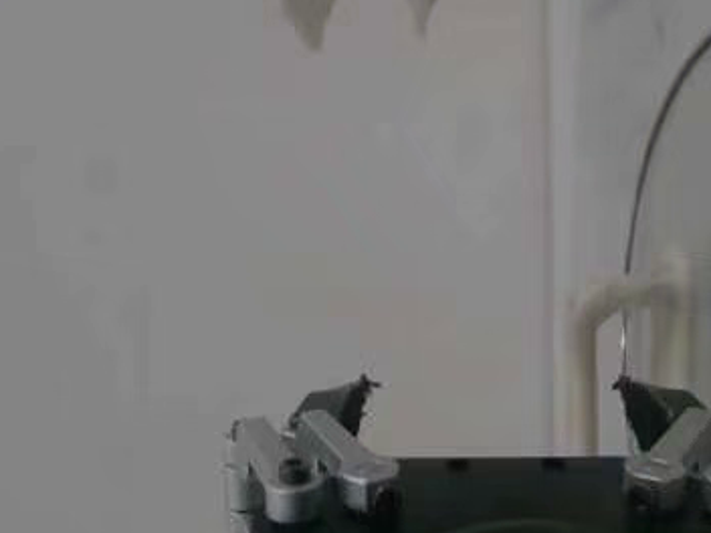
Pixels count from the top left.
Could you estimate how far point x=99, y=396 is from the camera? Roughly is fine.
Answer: The camera is 665 millimetres from point x=99, y=396.
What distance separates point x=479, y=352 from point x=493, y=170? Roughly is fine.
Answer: Somewhere around 181 millimetres.
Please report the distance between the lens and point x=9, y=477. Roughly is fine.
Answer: Roughly 666 millimetres from the viewpoint.
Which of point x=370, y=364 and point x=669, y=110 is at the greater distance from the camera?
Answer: Point x=370, y=364 is more distant.
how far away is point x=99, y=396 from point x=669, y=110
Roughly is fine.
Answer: Looks like 562 millimetres.
